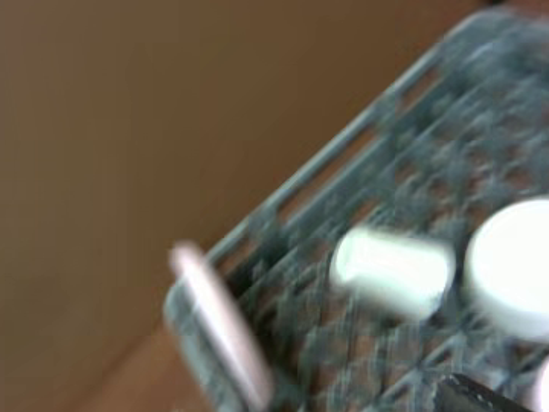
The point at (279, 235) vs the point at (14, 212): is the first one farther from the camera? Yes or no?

Yes.

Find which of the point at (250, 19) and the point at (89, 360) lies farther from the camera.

The point at (89, 360).

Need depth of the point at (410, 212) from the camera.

578 millimetres.

